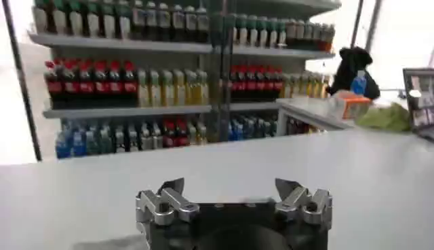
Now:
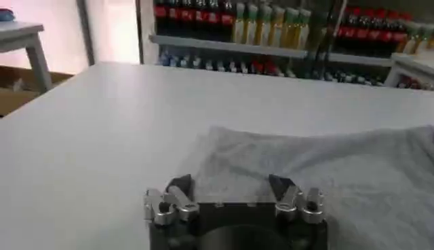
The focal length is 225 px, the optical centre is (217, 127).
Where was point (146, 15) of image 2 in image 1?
[38, 91]
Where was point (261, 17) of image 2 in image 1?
[163, 81]
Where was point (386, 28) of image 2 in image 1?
[267, 80]
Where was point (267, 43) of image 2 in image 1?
[173, 103]
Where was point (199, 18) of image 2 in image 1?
[99, 88]
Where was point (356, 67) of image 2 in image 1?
[254, 111]
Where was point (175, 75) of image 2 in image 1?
[58, 170]
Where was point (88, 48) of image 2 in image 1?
out of view
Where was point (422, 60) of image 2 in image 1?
[296, 103]
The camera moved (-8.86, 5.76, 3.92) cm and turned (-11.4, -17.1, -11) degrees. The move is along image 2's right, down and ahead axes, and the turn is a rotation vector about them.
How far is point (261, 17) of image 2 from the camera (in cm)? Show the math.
Same point in image 1: (163, 81)
Lens distortion: small
Without the rotation = (163, 81) rotated by (11.4, 17.1, 11) degrees = (244, 30)
Disparity in x = 244 - 261 = -17 px
Pixels from centre = 244 - 217 = 27 px
Depth = (focal length · move right - pixels from centre · move ahead) / disparity = (225 · (-8.86) - 27 · 3.92) / (-17) = (-1993.5 - 105.84) / (-17) = -2099.34 / (-17) = 123.5 cm
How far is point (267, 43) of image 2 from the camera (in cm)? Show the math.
Same point in image 1: (173, 103)
Lens distortion: small
Without the rotation = (173, 103) rotated by (11.4, 17.1, 11) degrees = (250, 55)
Disparity in x = 250 - 267 = -17 px
Pixels from centre = 250 - 217 = 33 px
Depth = (focal length · move right - pixels from centre · move ahead) / disparity = (225 · (-8.86) - 33 · 3.92) / (-17) = (-1993.5 - 129.36) / (-17) = -2122.86 / (-17) = 124.9 cm
